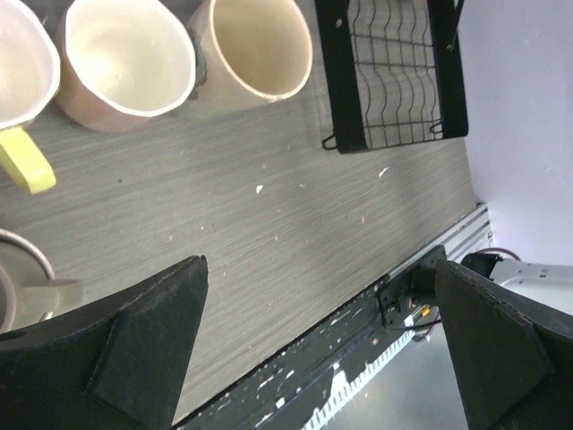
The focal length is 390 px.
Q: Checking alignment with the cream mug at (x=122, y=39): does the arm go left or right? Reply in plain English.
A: With the gripper as reference, the cream mug at (x=122, y=39) sits to the left.
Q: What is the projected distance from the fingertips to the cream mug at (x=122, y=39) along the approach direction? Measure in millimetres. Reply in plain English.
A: Projected onto the approach axis, the distance from the fingertips to the cream mug at (x=122, y=39) comes to 200 mm.
